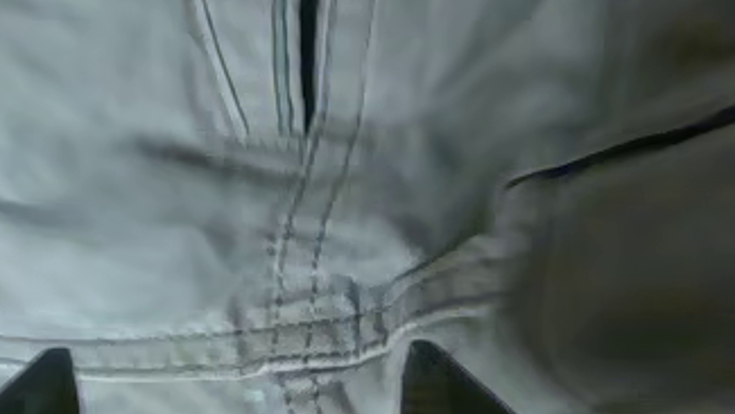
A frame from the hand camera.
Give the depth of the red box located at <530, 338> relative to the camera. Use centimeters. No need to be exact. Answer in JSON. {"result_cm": null}
Estimate depth: the shorts located at <288, 71>. Use centimeters. No need to be exact. Answer in JSON. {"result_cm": 20}
Is distance camera to point <530, 349> smaller than 8.7 centimetres? Answer in JSON. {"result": false}
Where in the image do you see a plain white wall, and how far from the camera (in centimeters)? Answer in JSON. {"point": null, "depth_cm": null}
Quick one: depth of point <697, 134> in centimeters? No need to be exact. Answer in JSON. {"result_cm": 19}
